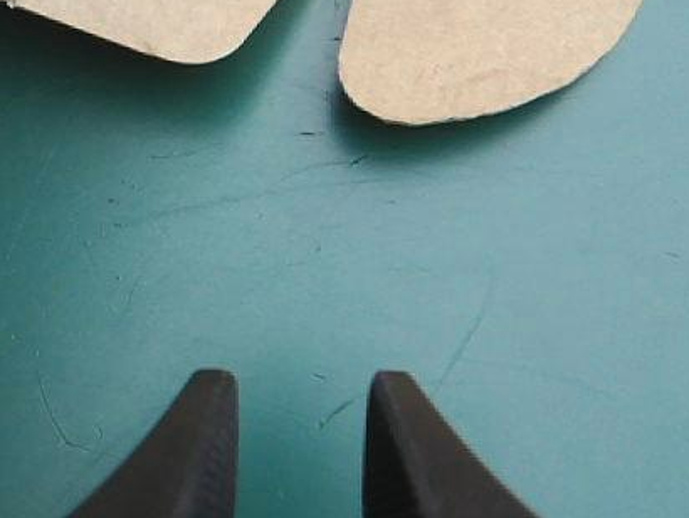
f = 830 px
### How far back from the lens is pixel (204, 431), in mm?
Around 98 mm.

### What's the distance from my viewpoint to pixel (199, 95), in mm?
About 239 mm from the camera.

### Given 110 mm, is pixel (93, 507) nearer the camera than that? (yes/no)
Yes.

### How far is pixel (474, 517) from where the picture was taken, in mm?
Somewhere near 84 mm.

### depth of pixel (150, 96)
In mm, please.
The camera is 238 mm from pixel (150, 96).

